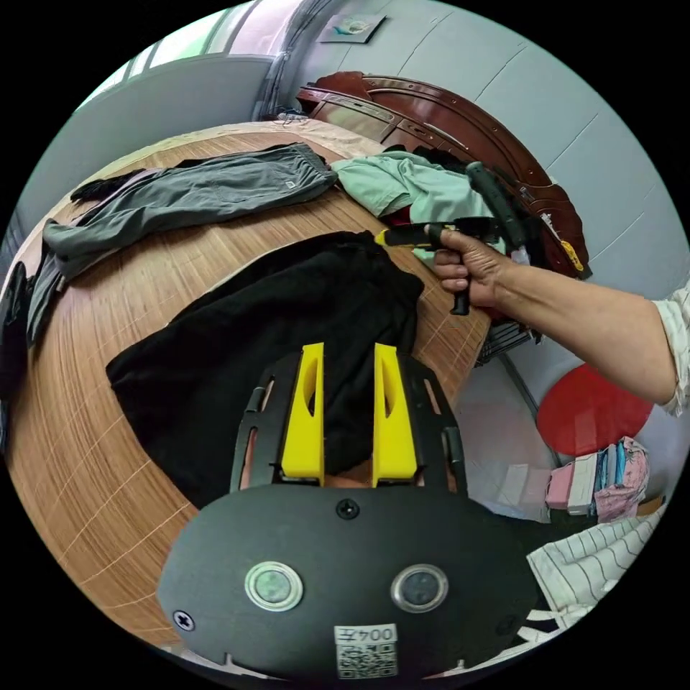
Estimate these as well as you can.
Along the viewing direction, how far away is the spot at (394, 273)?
36.8cm

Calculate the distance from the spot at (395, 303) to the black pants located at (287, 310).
18.4cm

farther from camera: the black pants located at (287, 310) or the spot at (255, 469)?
The black pants located at (287, 310)

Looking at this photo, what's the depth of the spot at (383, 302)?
33.8cm

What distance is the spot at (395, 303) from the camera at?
34.4cm

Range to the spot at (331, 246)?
35.1cm

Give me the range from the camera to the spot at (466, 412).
115.9cm

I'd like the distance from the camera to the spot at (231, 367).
23.0cm

